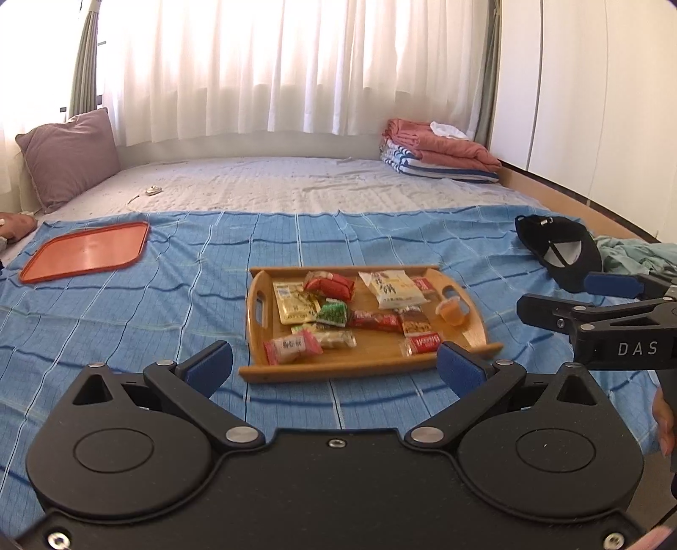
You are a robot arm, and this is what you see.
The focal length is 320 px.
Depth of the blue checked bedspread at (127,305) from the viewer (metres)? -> 0.460 metres.
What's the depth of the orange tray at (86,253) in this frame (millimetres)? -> 596 millimetres.
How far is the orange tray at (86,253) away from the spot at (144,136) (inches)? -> 44.2 inches.
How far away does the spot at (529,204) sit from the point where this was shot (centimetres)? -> 118.7 centimetres.
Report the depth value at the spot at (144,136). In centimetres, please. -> 138.4 centimetres.
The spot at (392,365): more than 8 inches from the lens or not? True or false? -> True.
